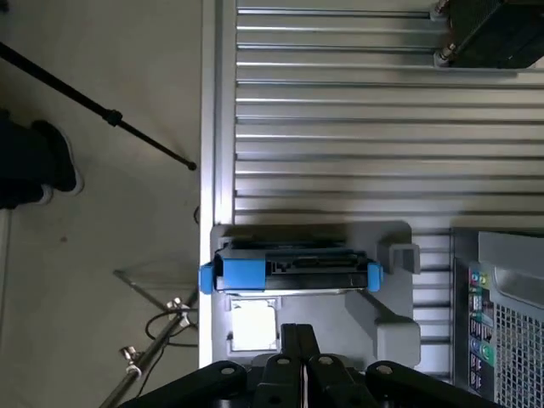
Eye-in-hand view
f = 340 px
Query: Tell me how far into the scene the toner cartridge at [290, 270] sits, measured from the camera.
Result: ~21.0 cm
Query: How far off is the small square silver processor chip at [253, 326] from whoever took this picture?
Result: ~34.3 cm
Query: Which of the spot at [184, 382] or the spot at [53, 104] is the shorter distance from the camera?
Result: the spot at [184, 382]
Query: Check: the tripod leg at [93, 103] nearer than 40 cm to camera? True or false?
Result: false
Query: Find the depth of the spot at [390, 194].
Result: ~36.5 cm
Query: Answer this for the image: the spot at [235, 209] closer to the camera than the spot at [285, 372]? True or false?
Result: false
Query: Where along the depth axis is the spot at [450, 314], counting from the camera?
Result: ~35.5 cm
Query: Is the spot at [262, 201] at less than 70 cm from the camera? True or false?
Result: true
